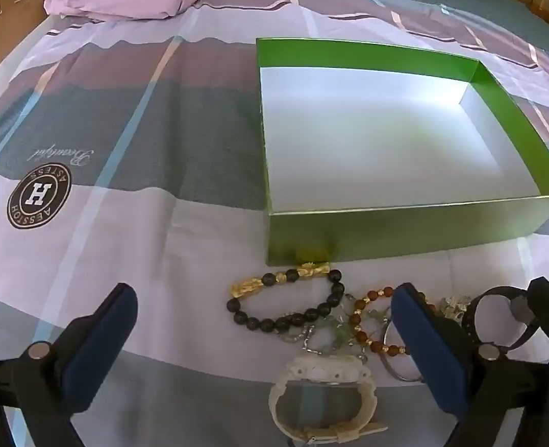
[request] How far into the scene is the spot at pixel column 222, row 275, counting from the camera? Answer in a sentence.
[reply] It's 0.225 m away.
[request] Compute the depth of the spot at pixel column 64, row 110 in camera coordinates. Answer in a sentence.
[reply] I'd estimate 0.315 m.
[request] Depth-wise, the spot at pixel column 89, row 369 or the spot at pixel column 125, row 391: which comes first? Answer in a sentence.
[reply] The spot at pixel column 89, row 369 is closest.
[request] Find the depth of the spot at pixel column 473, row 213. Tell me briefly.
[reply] Looks like 0.189 m.
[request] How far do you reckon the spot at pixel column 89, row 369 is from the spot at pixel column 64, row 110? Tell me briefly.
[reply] Somewhere around 0.374 m.
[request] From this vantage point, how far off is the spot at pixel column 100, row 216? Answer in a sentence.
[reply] I'd estimate 0.244 m.
